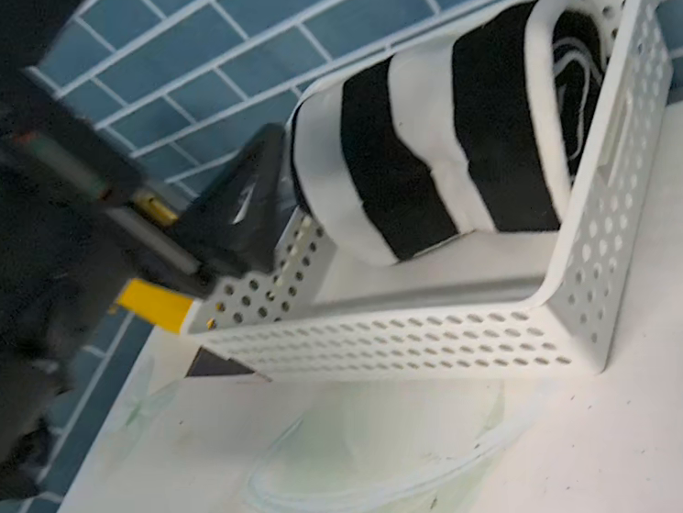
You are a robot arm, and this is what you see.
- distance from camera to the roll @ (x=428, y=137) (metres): 0.433
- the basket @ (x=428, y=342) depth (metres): 0.387
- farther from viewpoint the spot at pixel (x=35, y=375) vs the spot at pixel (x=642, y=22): spot at pixel (x=642, y=22)
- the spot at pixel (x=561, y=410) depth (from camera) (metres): 0.337
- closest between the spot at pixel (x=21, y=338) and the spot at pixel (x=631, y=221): spot at pixel (x=21, y=338)
